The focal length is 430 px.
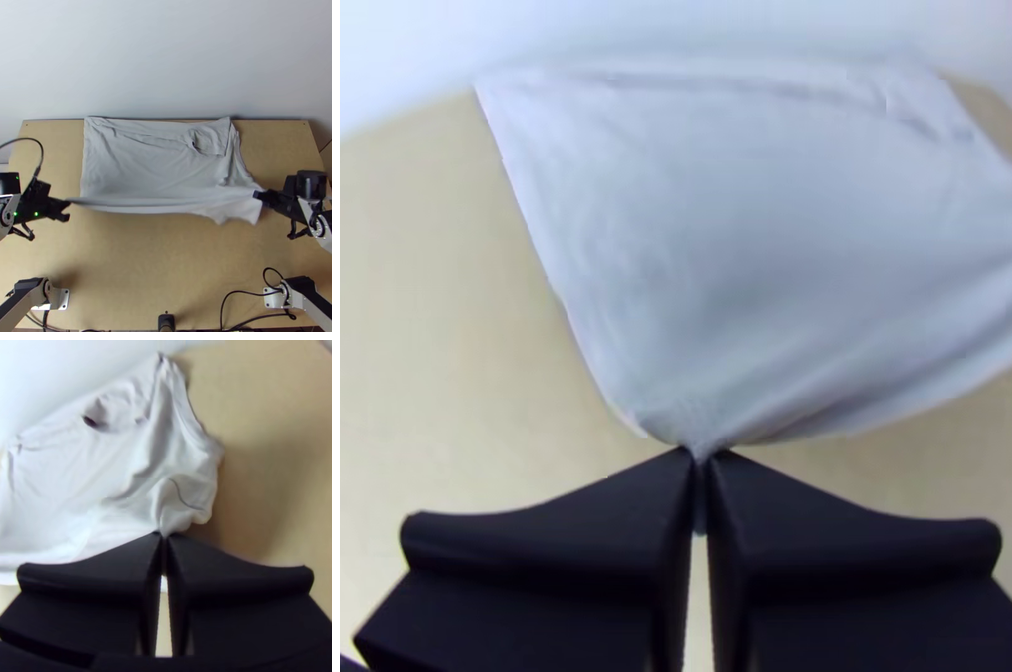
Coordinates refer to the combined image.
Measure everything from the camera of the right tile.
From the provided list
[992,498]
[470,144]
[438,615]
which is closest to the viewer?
[438,615]

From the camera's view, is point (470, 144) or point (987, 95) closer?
point (470, 144)

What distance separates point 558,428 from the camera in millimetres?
229

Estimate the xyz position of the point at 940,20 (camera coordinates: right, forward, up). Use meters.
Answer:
(0.437, 0.475, 0.543)

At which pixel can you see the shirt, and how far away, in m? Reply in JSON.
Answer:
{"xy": [778, 249], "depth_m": 0.297}

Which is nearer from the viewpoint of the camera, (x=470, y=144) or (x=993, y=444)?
(x=993, y=444)

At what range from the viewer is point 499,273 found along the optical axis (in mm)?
269

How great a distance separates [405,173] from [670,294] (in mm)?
264

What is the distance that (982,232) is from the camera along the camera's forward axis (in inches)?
13.65

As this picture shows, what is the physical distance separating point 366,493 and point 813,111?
509 mm

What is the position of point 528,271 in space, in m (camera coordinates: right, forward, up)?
(-0.098, 0.272, 0.042)

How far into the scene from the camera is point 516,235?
0.284 m

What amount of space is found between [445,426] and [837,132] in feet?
1.404

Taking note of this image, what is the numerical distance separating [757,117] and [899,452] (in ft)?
1.056

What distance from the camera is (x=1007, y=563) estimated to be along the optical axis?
211 millimetres

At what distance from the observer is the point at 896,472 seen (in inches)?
9.36

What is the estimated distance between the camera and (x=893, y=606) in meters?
0.035

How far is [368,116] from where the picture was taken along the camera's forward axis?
32.5 centimetres
